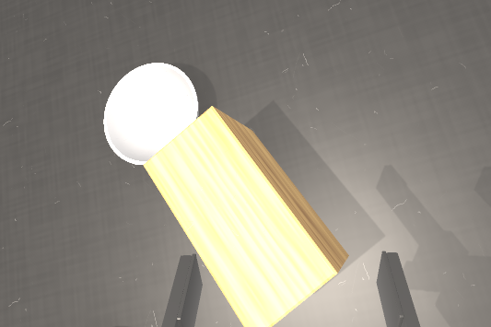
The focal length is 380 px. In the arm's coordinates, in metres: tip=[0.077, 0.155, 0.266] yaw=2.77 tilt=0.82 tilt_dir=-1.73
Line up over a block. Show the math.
Block: at (245, 219)
Where the gripper would land if it went straight down: (342, 232)
Gap right in the picture: about -0.049 m
Gap up in the picture: about 0.013 m
Picture right, in the arm's axes = (cos(yaw), sin(yaw)) = (cos(2.77), sin(2.77)) = (-0.932, 0.363)
Picture up, in the arm's axes = (-sin(yaw), cos(yaw)) = (-0.363, -0.932)
Move = gap right * picture right + gap up * picture up = -0.049 * (-0.932, 0.363) + 0.013 * (-0.363, -0.932) = (0.041, -0.030) m
New position = tip + move = (0.077, 0.155) + (0.041, -0.030) = (0.118, 0.125) m
Length of the move = sqrt(0.041^2 + (-0.030)^2) = 0.051 m
Lined up to begin with (within 0.02 m)? 0.051 >= 0.02, so no
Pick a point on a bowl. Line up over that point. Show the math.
Bowl: at (148, 110)
Where the gripper would land if it went straight down: (342, 232)
Gap right in the picture: about -0.173 m
Gap up in the picture: about 0.110 m
Picture right, in the arm's axes = (cos(yaw), sin(yaw)) = (cos(2.77), sin(2.77)) = (-0.932, 0.363)
Picture up, in the arm's axes = (-sin(yaw), cos(yaw)) = (-0.363, -0.932)
Move = gap right * picture right + gap up * picture up = -0.173 * (-0.932, 0.363) + 0.110 * (-0.363, -0.932) = (0.121, -0.165) m
New position = tip + move = (0.077, 0.155) + (0.121, -0.165) = (0.198, -0.010) m
Length of the move = sqrt(0.121^2 + (-0.165)^2) = 0.205 m
Lined up to begin with (within 0.02 m)? 0.205 >= 0.02, so no
